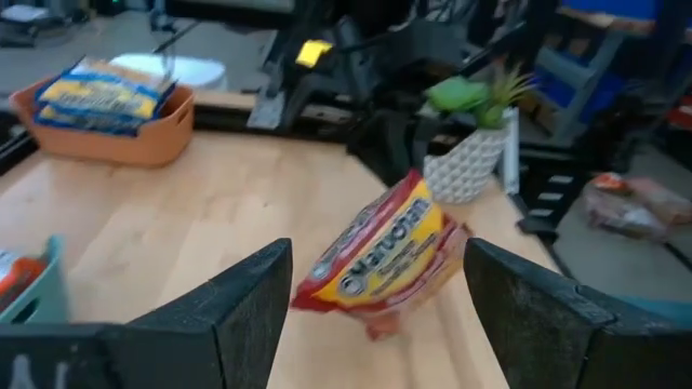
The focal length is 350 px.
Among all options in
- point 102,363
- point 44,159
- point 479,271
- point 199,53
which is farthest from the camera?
point 199,53

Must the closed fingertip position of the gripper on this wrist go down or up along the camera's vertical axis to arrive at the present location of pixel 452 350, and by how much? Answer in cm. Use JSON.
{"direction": "down", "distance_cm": 12.8}

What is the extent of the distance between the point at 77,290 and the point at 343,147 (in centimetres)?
42.8

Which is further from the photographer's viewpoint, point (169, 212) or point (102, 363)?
point (169, 212)

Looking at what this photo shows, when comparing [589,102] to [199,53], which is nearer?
[589,102]

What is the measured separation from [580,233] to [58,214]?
2.27 meters

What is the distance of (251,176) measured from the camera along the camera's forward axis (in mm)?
519

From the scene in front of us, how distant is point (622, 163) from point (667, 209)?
1993mm

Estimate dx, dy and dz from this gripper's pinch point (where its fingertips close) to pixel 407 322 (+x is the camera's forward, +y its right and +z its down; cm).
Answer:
(24.4, 4.9, 10.7)

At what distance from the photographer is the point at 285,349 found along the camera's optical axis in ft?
1.02

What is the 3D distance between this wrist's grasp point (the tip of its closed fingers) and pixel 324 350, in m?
0.24

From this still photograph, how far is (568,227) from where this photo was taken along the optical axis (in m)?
1.99

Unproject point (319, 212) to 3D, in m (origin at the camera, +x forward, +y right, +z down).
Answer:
(0.474, -0.039, 0.019)

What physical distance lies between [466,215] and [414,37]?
32.2 cm

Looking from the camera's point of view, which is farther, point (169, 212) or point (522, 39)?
point (522, 39)

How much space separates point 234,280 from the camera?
0.08 metres

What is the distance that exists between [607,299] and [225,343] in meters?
0.07

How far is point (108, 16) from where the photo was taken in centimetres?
391.6

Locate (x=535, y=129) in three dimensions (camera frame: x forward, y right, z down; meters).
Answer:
(2.989, 1.606, -0.592)

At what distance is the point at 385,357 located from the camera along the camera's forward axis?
32.0 centimetres

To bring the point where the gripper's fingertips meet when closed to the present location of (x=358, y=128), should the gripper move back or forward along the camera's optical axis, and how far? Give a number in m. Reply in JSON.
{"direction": "forward", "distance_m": 0.185}

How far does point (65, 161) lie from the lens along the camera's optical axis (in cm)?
48.1

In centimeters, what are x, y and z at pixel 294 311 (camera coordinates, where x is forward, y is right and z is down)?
(34.5, -5.3, 11.2)

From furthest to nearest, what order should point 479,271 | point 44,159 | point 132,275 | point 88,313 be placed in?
1. point 44,159
2. point 132,275
3. point 88,313
4. point 479,271

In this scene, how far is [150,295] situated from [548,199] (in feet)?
2.43

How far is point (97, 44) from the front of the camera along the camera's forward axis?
3167 mm

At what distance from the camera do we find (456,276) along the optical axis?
0.41 m
